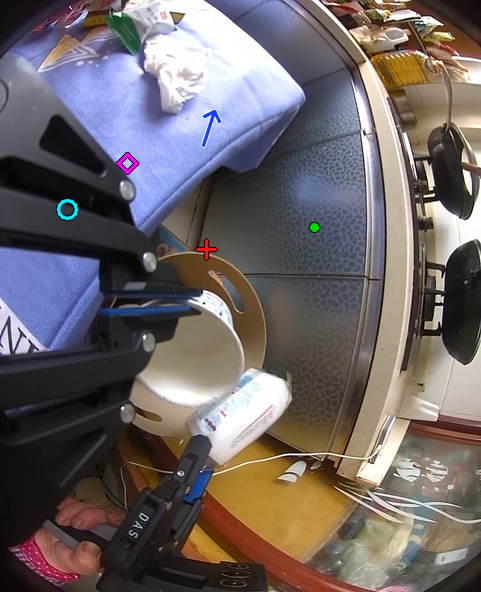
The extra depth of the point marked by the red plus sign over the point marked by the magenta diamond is 65 cm.
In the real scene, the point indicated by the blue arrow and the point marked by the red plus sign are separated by 62 cm, point to point.
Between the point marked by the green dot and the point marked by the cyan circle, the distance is 48 cm.
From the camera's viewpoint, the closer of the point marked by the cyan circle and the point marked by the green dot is the point marked by the cyan circle.
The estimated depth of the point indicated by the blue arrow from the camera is 16 cm.
